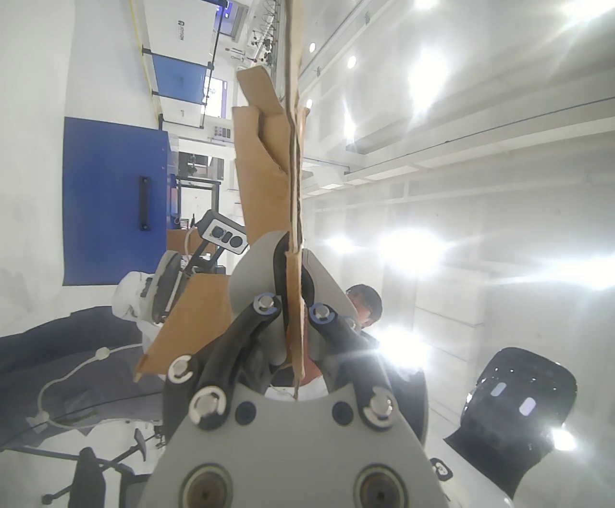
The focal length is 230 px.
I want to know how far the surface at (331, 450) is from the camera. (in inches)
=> 2.1
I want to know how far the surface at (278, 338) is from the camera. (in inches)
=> 3.5
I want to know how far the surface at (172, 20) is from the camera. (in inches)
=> 112.9
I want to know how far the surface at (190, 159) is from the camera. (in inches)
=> 235.4
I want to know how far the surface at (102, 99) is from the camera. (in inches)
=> 89.8
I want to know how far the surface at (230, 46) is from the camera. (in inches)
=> 207.7
